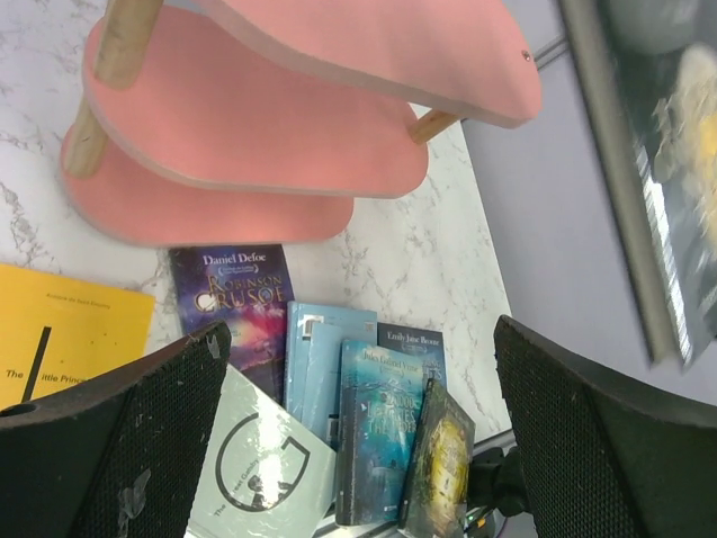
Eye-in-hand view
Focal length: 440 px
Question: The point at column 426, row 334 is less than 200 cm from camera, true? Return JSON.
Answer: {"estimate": true}

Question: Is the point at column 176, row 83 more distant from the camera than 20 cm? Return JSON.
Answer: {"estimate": true}

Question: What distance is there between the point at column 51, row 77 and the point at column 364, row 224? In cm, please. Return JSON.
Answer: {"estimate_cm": 46.3}

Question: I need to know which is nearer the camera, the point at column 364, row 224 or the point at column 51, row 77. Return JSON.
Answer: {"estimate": "point at column 51, row 77"}

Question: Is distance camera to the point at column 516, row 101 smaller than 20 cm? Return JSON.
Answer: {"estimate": false}

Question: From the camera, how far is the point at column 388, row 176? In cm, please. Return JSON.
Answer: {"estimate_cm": 52.3}

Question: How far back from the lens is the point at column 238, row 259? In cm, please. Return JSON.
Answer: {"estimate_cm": 56.9}

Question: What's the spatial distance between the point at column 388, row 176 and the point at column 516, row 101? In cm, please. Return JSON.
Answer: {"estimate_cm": 16.4}

